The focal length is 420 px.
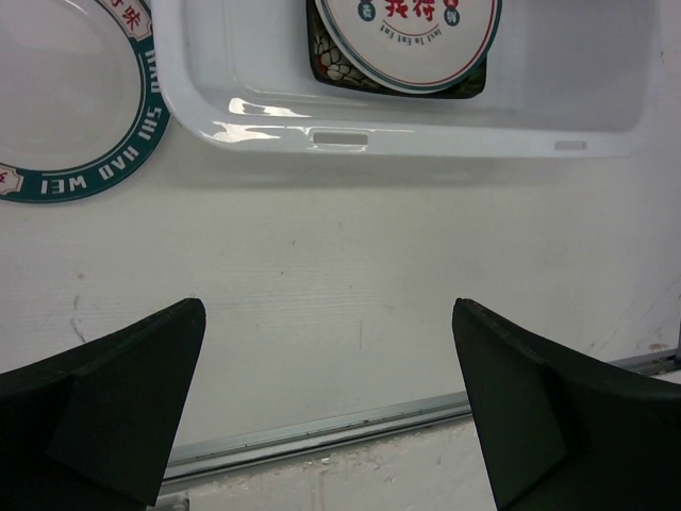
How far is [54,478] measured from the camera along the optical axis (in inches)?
2.93

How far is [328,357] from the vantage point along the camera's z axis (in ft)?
1.443

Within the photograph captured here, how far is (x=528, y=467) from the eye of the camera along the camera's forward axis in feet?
0.300

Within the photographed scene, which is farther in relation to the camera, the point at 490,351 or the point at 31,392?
the point at 490,351

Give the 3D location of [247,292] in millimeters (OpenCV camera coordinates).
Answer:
(-92, 30, 400)

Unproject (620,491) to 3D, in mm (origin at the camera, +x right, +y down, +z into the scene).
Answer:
(44, 37, 65)

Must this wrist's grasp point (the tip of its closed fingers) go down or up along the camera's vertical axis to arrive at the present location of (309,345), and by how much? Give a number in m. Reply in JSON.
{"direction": "down", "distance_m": 0.071}

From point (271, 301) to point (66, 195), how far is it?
0.193m

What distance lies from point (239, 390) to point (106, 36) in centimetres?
32.8

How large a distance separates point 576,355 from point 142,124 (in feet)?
1.165

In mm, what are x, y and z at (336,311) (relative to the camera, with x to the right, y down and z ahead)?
(-7, 53, 437)

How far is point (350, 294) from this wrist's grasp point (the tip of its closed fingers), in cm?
29.2

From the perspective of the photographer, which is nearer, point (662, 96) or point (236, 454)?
point (236, 454)

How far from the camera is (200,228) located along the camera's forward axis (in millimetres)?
377

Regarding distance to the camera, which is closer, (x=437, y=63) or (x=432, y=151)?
(x=432, y=151)

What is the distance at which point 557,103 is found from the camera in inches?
17.79

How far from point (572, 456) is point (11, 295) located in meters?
0.400

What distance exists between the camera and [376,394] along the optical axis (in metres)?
0.467

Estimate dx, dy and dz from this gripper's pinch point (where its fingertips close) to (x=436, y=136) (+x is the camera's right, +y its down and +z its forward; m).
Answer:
(0.072, -0.104, 0.142)

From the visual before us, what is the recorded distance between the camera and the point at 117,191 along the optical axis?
0.348m

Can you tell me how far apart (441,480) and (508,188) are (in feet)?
1.205

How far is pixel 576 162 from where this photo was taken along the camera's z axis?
1.771ft

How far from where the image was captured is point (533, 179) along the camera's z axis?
51.6 cm

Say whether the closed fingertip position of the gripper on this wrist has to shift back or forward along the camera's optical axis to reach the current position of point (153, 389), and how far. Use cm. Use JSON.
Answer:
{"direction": "back", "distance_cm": 3.9}

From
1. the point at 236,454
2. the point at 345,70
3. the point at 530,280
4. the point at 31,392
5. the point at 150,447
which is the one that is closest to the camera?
the point at 31,392

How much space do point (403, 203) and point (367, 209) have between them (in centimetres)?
4.4

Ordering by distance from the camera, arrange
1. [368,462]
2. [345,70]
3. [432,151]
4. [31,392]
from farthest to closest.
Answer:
[368,462] > [345,70] > [432,151] > [31,392]
